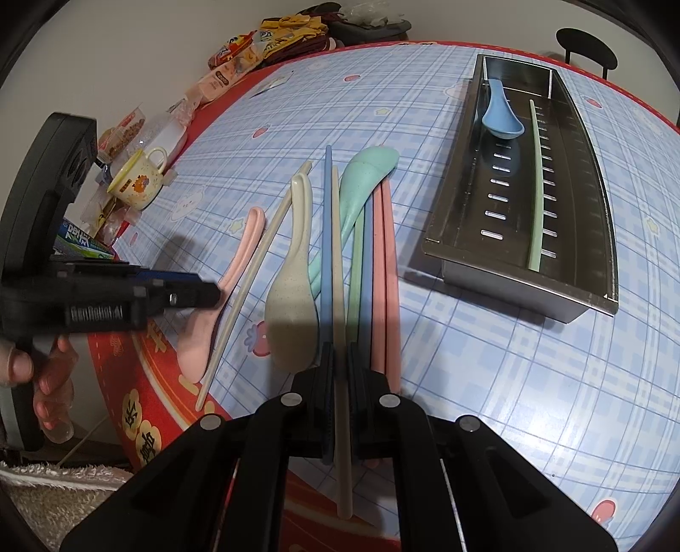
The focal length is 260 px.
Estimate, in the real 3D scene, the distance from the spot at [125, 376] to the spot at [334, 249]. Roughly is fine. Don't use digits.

eleven inches

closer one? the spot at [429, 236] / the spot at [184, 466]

the spot at [184, 466]

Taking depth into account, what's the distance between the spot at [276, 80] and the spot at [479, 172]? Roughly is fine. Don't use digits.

nineteen inches

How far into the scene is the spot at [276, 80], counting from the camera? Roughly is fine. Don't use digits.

sixteen inches

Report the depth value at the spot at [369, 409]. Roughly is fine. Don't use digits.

three inches

